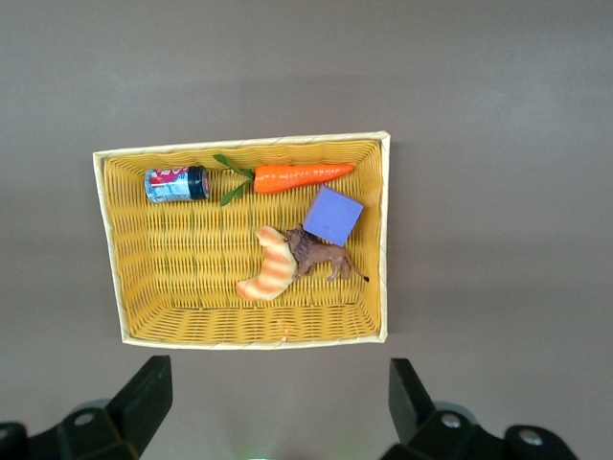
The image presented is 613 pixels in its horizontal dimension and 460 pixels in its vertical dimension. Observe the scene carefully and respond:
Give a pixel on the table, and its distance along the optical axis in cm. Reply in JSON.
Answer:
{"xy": [279, 407], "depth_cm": 62.2}

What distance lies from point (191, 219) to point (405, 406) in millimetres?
490

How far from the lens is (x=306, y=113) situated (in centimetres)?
52.6

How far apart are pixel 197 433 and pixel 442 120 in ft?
2.117

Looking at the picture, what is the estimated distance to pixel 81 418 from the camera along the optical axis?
0.105m

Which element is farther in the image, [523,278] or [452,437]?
[523,278]

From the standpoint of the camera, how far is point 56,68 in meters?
0.522

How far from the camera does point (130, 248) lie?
538mm

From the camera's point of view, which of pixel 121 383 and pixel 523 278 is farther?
pixel 121 383

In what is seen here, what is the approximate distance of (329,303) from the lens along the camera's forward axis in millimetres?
575

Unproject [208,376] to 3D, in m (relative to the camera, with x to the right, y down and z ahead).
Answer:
(-0.167, 0.240, 0.613)

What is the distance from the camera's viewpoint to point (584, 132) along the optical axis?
521 millimetres

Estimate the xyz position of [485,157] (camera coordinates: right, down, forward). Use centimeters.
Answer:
(25.4, -10.7, 53.2)

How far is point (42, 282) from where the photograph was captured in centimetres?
58.7

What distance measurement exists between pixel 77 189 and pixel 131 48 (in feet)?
0.728

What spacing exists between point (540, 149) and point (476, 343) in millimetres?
309

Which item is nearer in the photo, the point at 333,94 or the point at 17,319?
the point at 333,94

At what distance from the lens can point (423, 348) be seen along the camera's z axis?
0.592m
